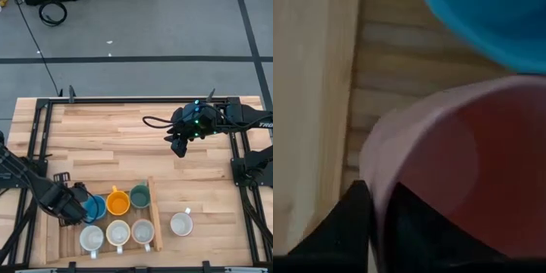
The pink mug located at 505,170: less than 29 cm from camera? Format: JSON
Answer:
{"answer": true}
How far off is the blue mug located at 534,16 from whoever took this picture in centimeters? Format: JSON
Answer:
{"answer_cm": 17.1}
Next, the distance between the blue mug located at 534,16 and the pink mug located at 505,170. [centimeters] Format: JSON
Answer:
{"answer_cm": 7.8}
camera to the spot at pixel 383,229 distance pls
[centimeters] Format: JSON
Answer:
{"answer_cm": 8.8}
Which has the larger depth value, the spot at pixel 287,159 or the spot at pixel 504,157? Format: JSON
Answer:
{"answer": "spot at pixel 287,159"}
